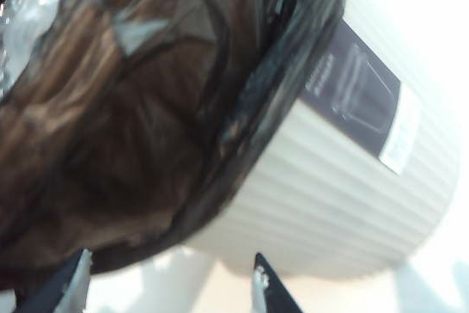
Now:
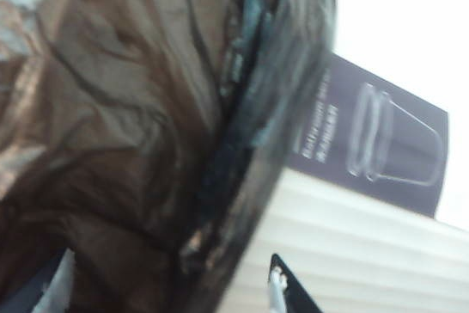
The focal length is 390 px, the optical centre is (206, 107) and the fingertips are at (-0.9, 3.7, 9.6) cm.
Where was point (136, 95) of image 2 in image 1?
[219, 4]
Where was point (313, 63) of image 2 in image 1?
[333, 13]
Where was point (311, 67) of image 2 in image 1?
[332, 16]
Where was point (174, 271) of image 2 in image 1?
[208, 155]
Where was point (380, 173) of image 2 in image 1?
[352, 114]
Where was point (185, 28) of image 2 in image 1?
out of view
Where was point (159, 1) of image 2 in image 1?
out of view
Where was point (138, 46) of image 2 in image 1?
out of view
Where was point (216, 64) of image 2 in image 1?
out of view
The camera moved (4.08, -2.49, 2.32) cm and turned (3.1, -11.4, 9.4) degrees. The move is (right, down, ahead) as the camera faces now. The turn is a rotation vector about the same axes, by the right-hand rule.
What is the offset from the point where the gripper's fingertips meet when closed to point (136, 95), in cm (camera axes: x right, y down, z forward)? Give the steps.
Same point in image 1: (219, 4)
Lens distortion: small
With the camera's turn undone = (219, 4) rotated by (-3.1, 11.4, -9.4) degrees = (282, 17)
Disparity in x = 282 − 136 = 146 px
Pixels from centre = 282 − 206 = 76 px
Depth = (focal length × move right − pixels from centre × move ahead) ÷ disparity = (390 × 4.08 − 76 × 2.32) ÷ 146 = (1591.2 − 176.32) ÷ 146 = 1414.88 ÷ 146 = 9.7 cm
Right of the camera = (x − centre x) × depth ÷ focal length = (136 − 206) × 9.7 ÷ 390 = -1.7 cm
Down from the camera = (y − centre y) × depth ÷ focal length = (95 − 107) × 9.7 ÷ 390 = -0.3 cm
From the fingertips = (right, down, depth) − fingertips = (-1.7, -0.3, 9.7) − (-0.9, 3.7, 9.6) = (-0.8, -4.0, 0.1) cm
Would the fingertips close on that exact spot? no
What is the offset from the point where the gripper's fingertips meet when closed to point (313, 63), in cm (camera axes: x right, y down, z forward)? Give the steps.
Same point in image 1: (333, 13)
Lens distortion: small
With the camera's turn undone = (333, 13) rotated by (-3.1, 11.4, -9.4) degrees = (406, 1)
Disparity in x = 406 − 313 = 93 px
Pixels from centre = 406 − 206 = 200 px
Depth = (focal length × move right − pixels from centre × move ahead) ÷ disparity = (390 × 4.08 − 200 × 2.32) ÷ 93 = (1591.2 − 464) ÷ 93 = 1127.2 ÷ 93 = 12.1 cm
Right of the camera = (x − centre x) × depth ÷ focal length = (313 − 206) × 12.1 ÷ 390 = 3.3 cm
Down from the camera = (y − centre y) × depth ÷ focal length = (63 − 107) × 12.1 ÷ 390 = -1.4 cm
From the fingertips = (right, down, depth) − fingertips = (3.3, -1.4, 12.1) − (-0.9, 3.7, 9.6) = (4.2, -5.1, 2.5) cm
Would the fingertips close on that exact spot? no
